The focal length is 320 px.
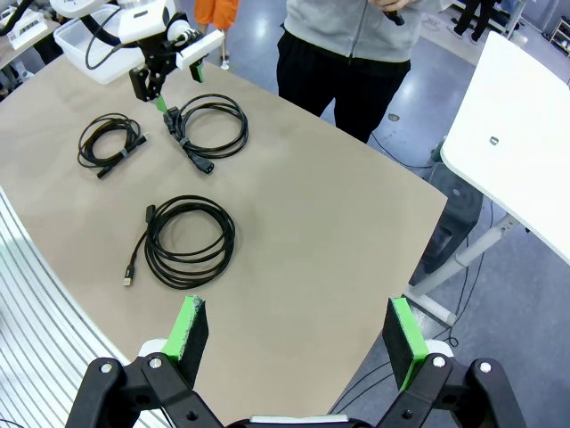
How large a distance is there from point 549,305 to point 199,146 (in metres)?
2.010

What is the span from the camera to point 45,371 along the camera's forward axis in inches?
15.32

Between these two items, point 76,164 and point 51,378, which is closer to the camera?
point 51,378

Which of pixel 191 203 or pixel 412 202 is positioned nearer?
pixel 191 203

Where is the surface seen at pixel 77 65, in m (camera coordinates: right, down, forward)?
(-0.623, -0.465, 0.735)

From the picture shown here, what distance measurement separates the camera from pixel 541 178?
0.690 m

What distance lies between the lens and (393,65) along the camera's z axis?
0.786 meters

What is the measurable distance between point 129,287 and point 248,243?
8.37 inches

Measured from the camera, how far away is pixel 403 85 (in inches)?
87.13

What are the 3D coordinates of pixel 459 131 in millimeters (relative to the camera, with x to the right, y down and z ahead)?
(445, -233, 729)

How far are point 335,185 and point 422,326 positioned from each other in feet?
3.502

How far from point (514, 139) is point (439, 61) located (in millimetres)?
2271

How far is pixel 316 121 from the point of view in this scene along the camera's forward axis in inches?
26.56

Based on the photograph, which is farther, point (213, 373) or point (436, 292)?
point (436, 292)

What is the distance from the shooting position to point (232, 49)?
2.280 meters

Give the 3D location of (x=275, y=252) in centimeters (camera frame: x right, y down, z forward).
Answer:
(-1.7, 5.0, 52.6)

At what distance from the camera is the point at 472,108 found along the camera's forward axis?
2.593ft

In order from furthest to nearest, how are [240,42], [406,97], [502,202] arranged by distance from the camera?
[240,42]
[406,97]
[502,202]

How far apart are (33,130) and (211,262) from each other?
62.1 cm

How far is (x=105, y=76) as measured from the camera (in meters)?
0.690

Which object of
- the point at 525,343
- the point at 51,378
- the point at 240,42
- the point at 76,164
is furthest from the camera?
the point at 240,42

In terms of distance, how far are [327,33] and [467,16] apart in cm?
319.8

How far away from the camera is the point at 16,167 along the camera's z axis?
22.44 inches
